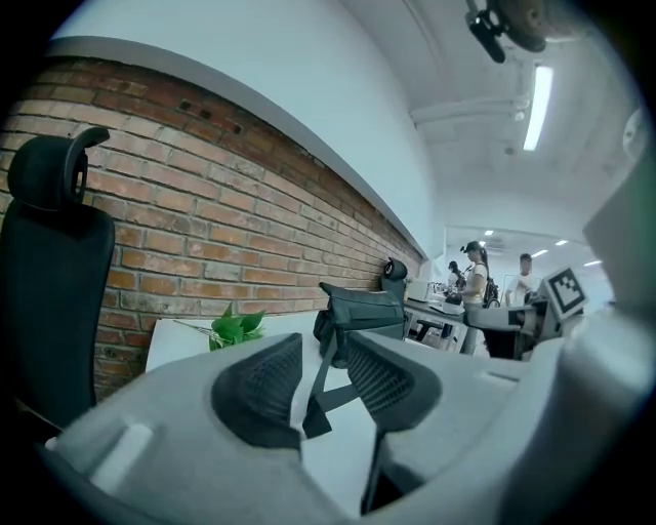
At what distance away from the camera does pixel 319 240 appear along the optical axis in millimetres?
714

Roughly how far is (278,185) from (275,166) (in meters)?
0.071

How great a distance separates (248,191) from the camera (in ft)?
1.489

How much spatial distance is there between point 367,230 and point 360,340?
98.0 cm

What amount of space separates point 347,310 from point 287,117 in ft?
1.978

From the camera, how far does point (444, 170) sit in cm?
228.8

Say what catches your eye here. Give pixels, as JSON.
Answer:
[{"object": "ceiling strip light", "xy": [536, 106]}]

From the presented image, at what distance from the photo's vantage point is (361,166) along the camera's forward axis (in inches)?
25.35

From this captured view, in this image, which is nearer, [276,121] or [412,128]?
[276,121]

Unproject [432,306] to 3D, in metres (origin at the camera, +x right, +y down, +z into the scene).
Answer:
(1.133, 0.503, 1.463)

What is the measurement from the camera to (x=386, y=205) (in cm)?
89.2

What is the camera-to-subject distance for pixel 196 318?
0.378 meters

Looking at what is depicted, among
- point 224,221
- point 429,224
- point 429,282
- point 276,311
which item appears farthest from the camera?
point 429,224

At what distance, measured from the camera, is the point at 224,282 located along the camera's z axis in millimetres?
439

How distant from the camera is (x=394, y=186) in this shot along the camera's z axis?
0.934 meters

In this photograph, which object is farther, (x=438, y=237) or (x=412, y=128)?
(x=438, y=237)

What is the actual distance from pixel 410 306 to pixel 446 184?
255.4 centimetres

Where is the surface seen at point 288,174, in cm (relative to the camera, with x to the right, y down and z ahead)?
(-15.2, -33.0, 54.7)
